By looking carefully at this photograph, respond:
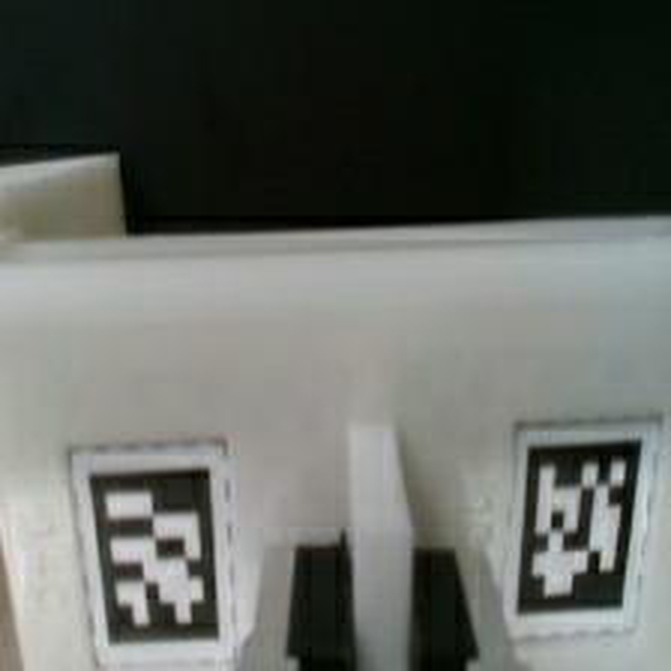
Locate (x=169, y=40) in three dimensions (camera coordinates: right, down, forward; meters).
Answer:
(-0.045, -0.043, 0.126)

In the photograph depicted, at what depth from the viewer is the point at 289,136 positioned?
131 millimetres

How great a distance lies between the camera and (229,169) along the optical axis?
0.432 feet

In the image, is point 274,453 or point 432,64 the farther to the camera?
point 432,64

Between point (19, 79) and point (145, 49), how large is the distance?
0.034 metres

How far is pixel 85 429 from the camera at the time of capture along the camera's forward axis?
10.4 cm

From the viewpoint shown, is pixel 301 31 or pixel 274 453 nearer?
pixel 274 453

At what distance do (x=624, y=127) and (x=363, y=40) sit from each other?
7.4cm

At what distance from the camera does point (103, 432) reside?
10.5 cm

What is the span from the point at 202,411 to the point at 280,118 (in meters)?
0.052

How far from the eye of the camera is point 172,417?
104mm

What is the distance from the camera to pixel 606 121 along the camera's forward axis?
13.3 centimetres

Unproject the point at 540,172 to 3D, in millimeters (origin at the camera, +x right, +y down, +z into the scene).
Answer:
(57, -25, 134)

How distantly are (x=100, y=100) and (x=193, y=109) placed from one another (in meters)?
0.025

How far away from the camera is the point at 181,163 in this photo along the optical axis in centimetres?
13.1

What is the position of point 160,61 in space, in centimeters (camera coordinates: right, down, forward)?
(-4.8, -4.0, 12.7)

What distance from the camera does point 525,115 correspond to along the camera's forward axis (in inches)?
5.19

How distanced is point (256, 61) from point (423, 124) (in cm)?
4.7

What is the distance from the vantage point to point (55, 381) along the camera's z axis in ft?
0.335

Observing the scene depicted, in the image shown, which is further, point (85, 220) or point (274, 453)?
point (85, 220)
